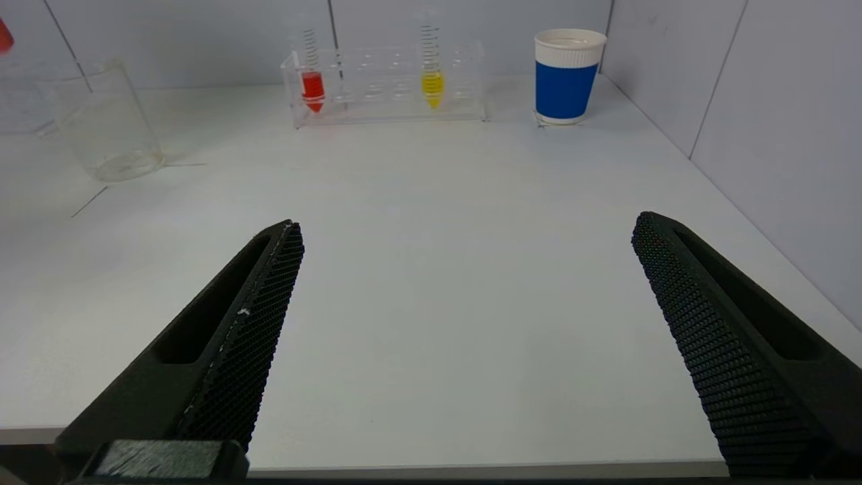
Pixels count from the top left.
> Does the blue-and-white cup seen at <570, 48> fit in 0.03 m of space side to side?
no
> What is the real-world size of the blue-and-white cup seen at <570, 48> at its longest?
I make the blue-and-white cup seen at <570, 48> about 0.110 m.
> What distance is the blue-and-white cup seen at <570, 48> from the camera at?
I'd say 0.455 m.
